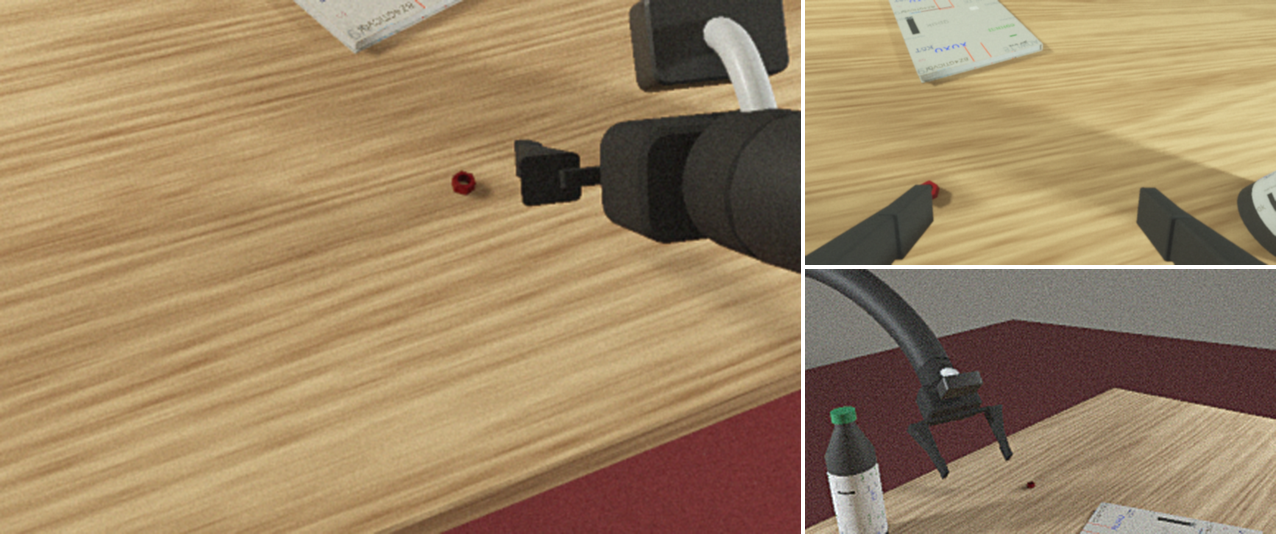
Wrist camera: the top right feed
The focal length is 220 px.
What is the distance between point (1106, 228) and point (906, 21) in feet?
1.15

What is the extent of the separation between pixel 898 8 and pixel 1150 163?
0.39 meters

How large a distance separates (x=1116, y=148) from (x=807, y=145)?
10.40 inches

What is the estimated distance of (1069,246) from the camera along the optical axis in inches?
5.81

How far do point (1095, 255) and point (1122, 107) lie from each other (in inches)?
5.81

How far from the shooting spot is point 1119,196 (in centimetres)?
17.1

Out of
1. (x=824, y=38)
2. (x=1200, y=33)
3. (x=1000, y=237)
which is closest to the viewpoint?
(x=1000, y=237)

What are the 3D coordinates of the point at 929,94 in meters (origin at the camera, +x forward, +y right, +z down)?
(0.229, -0.115, -0.040)

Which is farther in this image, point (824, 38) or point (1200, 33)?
point (1200, 33)

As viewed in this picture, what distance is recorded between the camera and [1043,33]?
0.32 meters

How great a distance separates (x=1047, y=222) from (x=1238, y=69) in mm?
327

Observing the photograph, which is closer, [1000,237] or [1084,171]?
[1000,237]

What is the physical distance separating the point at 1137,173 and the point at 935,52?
25.3 centimetres

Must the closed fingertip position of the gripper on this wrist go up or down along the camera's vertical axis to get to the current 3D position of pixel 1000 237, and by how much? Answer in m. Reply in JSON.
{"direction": "down", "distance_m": 0.035}

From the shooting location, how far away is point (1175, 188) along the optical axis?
0.18 m

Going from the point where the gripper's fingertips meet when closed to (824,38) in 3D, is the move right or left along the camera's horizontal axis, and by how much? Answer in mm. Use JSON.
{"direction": "left", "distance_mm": 273}

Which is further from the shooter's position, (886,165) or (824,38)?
(824,38)

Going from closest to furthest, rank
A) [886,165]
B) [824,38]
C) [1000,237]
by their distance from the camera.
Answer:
[1000,237] < [886,165] < [824,38]

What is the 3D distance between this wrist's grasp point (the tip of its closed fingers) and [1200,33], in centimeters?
39.9

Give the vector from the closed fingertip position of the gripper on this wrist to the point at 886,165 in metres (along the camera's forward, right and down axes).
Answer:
(0.065, -0.121, -0.010)

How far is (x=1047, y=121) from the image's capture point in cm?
21.6

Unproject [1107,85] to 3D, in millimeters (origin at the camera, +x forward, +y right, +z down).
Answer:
(255, 78, -54)

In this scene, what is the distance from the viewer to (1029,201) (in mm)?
165

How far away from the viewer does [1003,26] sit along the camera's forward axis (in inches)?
12.08

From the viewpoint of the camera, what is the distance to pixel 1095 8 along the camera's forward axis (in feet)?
1.26

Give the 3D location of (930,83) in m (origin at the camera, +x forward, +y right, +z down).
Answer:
(0.241, -0.120, -0.054)

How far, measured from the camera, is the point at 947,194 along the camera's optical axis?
0.541ft
